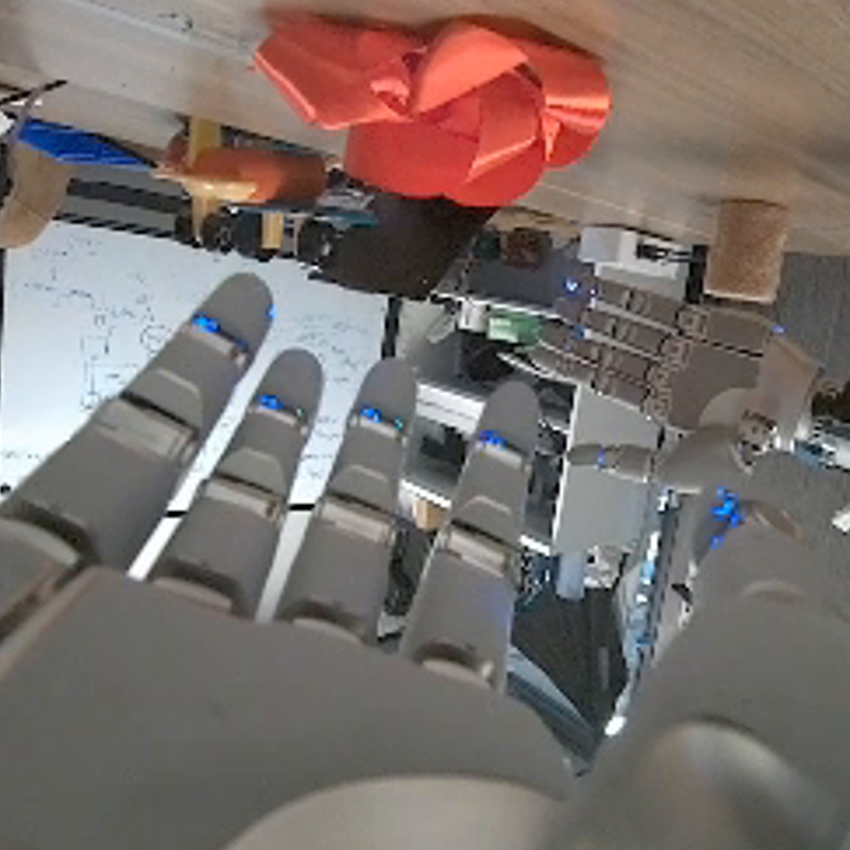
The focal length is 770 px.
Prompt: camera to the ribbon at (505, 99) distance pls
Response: It's roughly 15.5 in from the lens.

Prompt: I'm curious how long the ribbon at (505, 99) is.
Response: Roughly 6.1 in.

